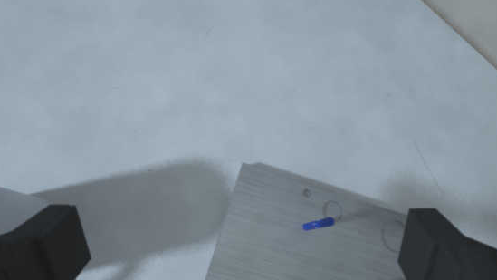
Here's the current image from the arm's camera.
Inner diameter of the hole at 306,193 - 7 mm
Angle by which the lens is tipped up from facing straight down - 19°
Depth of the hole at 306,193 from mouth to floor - 4 mm
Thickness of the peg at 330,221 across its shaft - 6 mm
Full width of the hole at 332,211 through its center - 18 mm
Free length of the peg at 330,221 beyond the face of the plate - 60 mm
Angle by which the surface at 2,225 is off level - 90°
